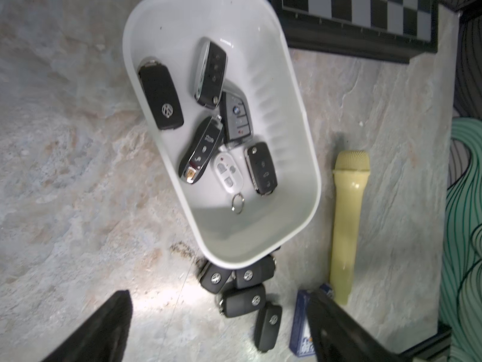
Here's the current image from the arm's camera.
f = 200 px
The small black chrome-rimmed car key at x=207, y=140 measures 1 inch across.
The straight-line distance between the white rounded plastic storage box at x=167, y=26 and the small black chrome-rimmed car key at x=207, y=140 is 4 inches.
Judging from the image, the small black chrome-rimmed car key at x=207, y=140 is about 3 inches long.
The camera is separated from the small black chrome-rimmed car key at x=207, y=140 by 9 inches.
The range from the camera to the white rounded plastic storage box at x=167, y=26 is 8 inches.
